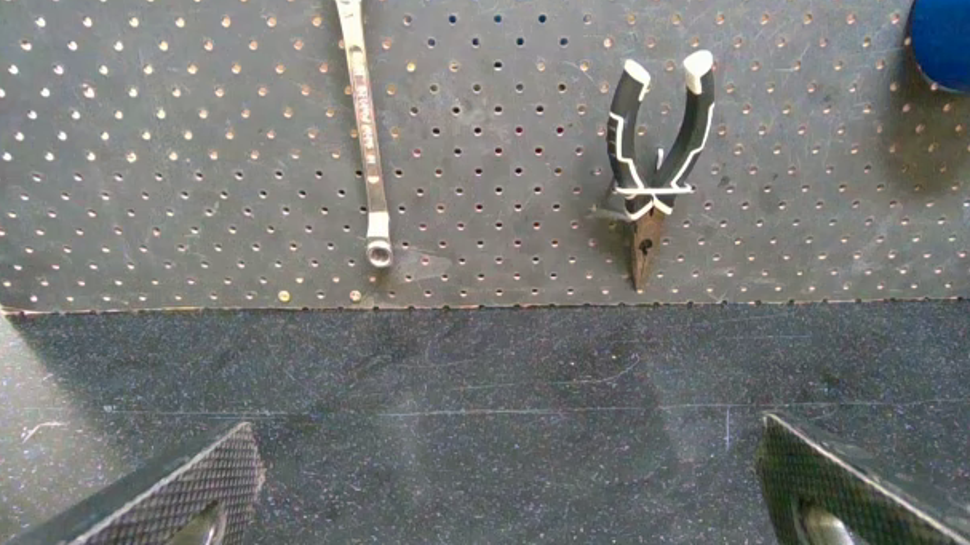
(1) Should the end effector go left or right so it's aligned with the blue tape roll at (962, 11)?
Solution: right
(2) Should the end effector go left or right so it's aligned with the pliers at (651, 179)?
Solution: right
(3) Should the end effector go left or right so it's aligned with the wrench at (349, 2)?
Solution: left
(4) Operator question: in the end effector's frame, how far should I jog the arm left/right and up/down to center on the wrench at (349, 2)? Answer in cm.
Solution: 9.3 centimeters left, then 7.4 centimeters up
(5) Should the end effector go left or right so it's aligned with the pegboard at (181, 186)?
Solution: left
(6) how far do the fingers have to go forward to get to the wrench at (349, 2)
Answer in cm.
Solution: 23.0 centimeters
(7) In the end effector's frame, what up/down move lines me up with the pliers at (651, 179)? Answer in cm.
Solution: 3.1 centimeters down
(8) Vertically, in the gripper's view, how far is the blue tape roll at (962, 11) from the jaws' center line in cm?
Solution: 6.9 centimeters up
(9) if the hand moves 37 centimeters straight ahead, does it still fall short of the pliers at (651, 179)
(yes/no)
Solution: no
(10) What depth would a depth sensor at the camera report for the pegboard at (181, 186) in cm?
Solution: 33.7 centimeters
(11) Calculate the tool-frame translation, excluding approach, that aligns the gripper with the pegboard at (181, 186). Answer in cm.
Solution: 22.2 centimeters left, then 3.4 centimeters down
